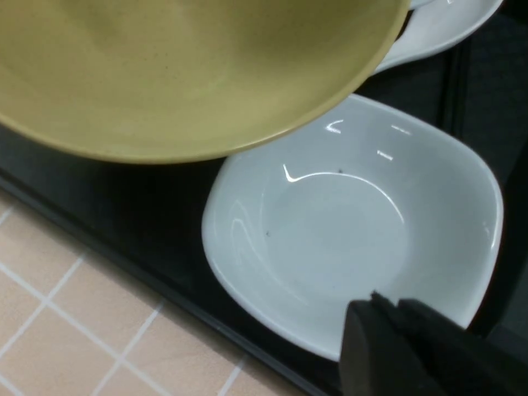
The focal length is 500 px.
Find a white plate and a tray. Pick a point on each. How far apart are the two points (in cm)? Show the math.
White plate: at (353, 209), depth ≈ 25.0 cm
Tray: at (126, 207), depth ≈ 26.0 cm
Difference across the image ≈ 11.5 cm
Depth difference = 26.0 - 25.0 = 1.0 cm
Distance = √(difference across the image² + depth difference²) = √(11.5² + 1.0²) = 11.5 cm
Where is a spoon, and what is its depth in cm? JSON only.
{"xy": [446, 20], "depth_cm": 28.2}
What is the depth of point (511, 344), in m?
0.206
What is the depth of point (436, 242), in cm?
23.4
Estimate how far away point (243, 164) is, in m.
0.261
